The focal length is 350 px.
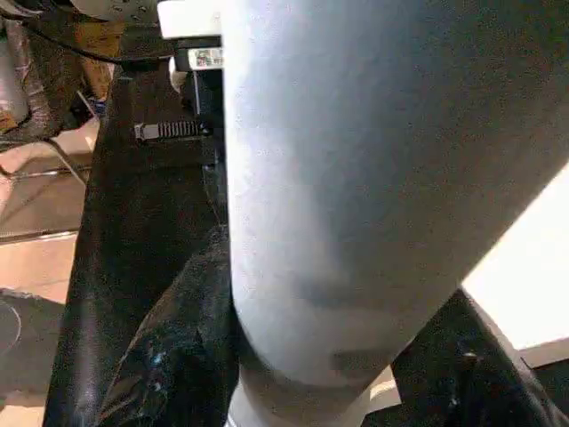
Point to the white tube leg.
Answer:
(373, 179)

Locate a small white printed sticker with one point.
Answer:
(205, 58)

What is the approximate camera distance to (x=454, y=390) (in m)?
0.066

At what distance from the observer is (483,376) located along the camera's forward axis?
0.062m

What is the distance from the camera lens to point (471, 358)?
0.063 m

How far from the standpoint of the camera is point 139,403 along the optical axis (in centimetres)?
5.4
